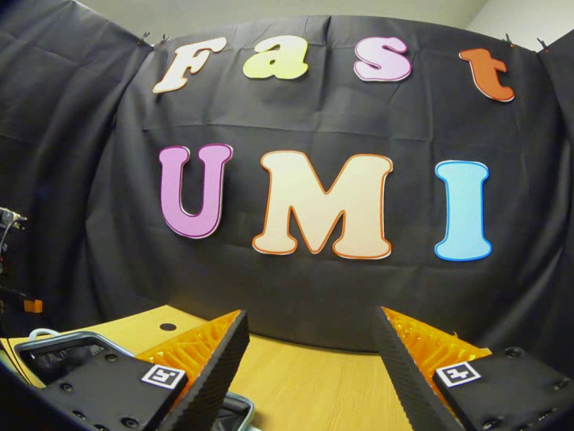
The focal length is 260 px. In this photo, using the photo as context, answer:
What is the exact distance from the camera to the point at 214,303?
30.01 inches

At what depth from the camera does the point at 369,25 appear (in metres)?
0.67

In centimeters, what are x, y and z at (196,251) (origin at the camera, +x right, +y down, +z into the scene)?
(-28.6, 13.0, 75.9)

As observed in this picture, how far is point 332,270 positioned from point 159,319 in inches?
24.28

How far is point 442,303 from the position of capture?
57.4 centimetres

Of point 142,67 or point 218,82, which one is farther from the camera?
point 142,67

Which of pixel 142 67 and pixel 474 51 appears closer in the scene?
pixel 474 51

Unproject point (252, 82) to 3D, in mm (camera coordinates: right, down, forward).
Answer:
(-132, -512, 758)

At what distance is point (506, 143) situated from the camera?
0.53 meters

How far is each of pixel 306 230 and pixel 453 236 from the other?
1.340 ft

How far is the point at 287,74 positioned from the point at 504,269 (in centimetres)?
98.9

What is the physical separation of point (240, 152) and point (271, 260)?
14.51 inches

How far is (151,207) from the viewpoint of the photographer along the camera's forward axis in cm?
81.3

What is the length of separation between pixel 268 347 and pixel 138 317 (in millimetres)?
465

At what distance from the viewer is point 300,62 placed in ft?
2.38

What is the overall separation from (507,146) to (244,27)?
1154mm

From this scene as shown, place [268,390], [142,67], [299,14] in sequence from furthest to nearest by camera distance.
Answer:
[142,67]
[299,14]
[268,390]

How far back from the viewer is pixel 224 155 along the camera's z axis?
0.70m

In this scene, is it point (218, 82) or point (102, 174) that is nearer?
point (218, 82)

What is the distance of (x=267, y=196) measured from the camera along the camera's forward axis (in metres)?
0.71

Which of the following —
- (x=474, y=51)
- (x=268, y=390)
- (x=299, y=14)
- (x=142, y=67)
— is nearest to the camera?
(x=268, y=390)

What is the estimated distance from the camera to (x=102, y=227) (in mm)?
883

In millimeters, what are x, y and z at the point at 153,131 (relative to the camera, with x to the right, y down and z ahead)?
(-521, -354, 830)
